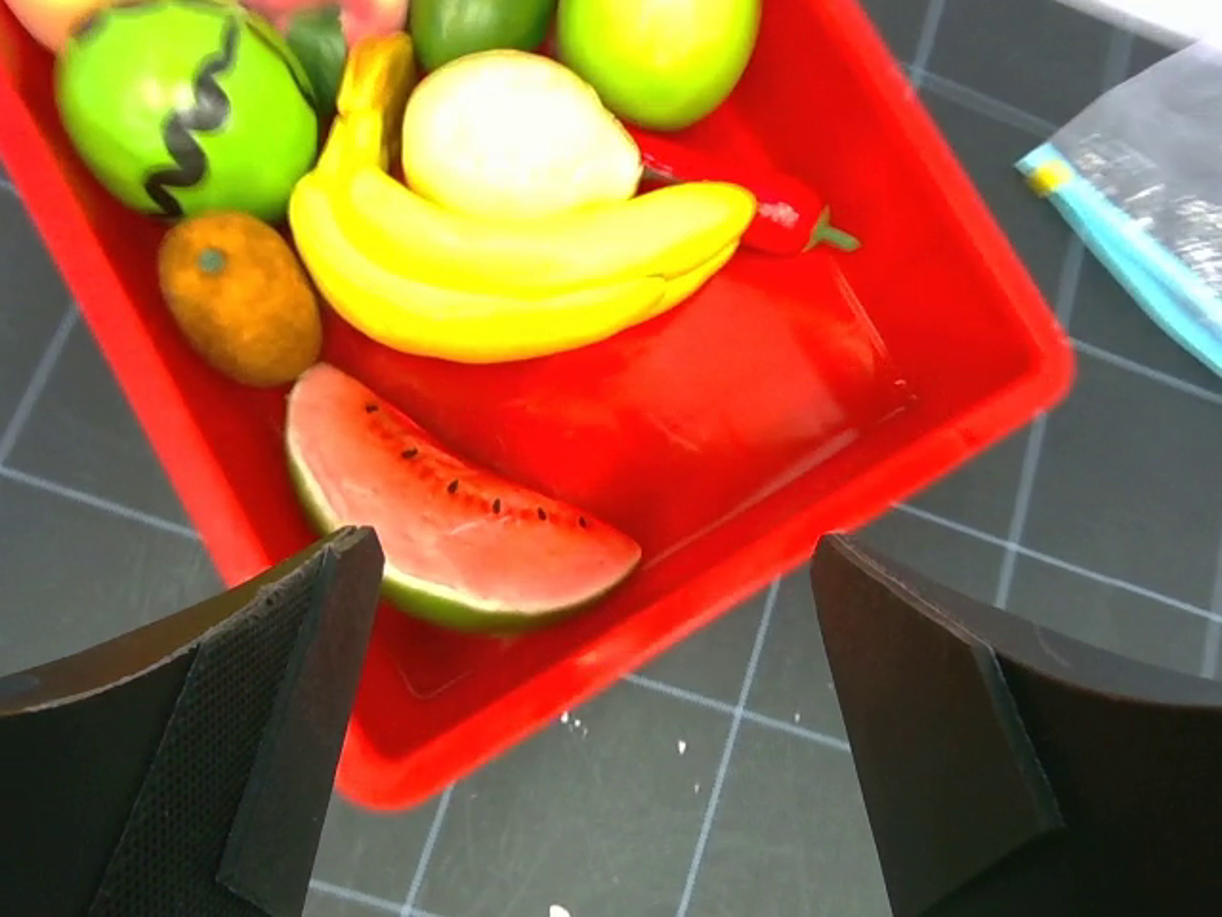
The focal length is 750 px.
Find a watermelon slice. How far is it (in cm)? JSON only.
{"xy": [485, 554], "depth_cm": 27.1}
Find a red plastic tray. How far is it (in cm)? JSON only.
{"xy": [757, 421], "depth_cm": 33.0}
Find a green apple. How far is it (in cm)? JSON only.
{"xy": [663, 62], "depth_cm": 28.4}
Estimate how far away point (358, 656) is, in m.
0.14
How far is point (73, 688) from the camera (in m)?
0.07
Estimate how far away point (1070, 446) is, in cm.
35.5
